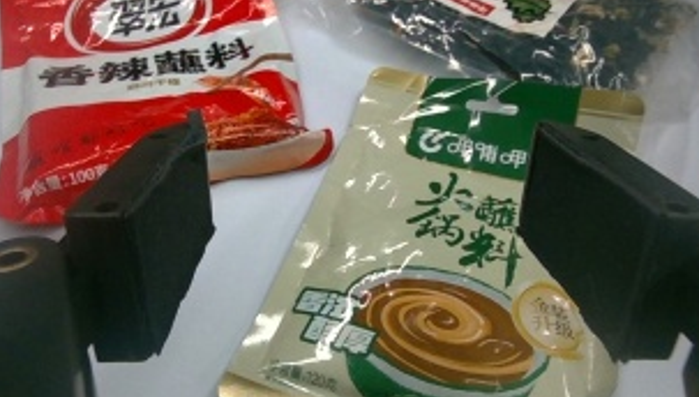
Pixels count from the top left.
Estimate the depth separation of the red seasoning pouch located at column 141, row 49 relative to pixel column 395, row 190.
5.1 cm

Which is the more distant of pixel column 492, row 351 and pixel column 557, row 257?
pixel column 492, row 351

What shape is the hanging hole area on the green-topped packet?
Like a wide cross

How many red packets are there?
One

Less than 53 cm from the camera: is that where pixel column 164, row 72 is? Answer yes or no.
yes

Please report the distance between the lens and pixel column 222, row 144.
22.1 cm

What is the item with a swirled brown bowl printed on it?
It is a packet of hot pot dipping sauce.

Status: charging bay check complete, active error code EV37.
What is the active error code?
The active error code is EV37.

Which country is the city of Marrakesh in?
Marrakesh is in Morocco.

